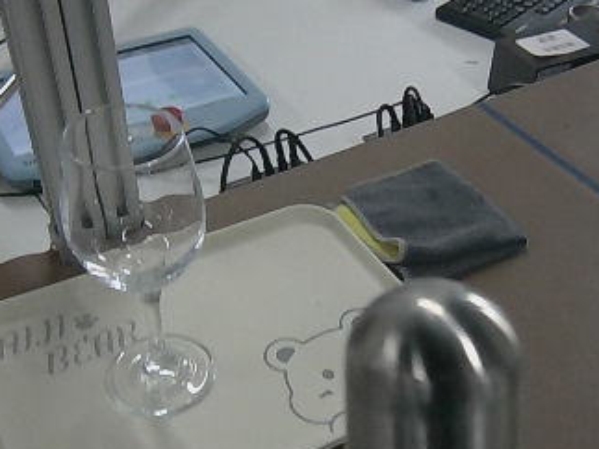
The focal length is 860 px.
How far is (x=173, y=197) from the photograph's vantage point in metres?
0.462

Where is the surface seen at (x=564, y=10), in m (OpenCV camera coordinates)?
(0.375, -0.303, 1.211)

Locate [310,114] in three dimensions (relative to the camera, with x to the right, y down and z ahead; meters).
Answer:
(0.014, -0.130, 1.031)

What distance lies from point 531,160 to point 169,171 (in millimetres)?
433

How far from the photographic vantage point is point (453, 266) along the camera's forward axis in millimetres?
657

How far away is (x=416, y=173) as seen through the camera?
74.6cm

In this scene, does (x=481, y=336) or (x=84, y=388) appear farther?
(x=84, y=388)

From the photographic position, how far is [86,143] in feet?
1.541

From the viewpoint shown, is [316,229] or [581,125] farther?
[581,125]

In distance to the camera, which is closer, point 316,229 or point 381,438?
point 381,438

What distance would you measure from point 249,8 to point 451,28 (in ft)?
0.947

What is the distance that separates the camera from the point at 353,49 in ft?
3.814

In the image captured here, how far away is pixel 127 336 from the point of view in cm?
60.9

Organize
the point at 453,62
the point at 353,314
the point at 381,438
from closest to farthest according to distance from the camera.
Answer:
the point at 381,438 → the point at 353,314 → the point at 453,62

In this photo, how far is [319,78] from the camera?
1.101m

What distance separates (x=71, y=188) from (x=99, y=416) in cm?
17.5

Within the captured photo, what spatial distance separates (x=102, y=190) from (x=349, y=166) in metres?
0.358

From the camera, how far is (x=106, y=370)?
586mm

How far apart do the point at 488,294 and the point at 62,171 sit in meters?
0.336

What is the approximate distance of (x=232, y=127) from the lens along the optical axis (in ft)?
3.169

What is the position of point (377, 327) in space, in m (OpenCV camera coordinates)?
(0.010, 0.013, 0.111)

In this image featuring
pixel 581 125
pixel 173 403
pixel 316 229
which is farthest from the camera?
pixel 581 125

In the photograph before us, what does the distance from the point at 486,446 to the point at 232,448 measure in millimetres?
450
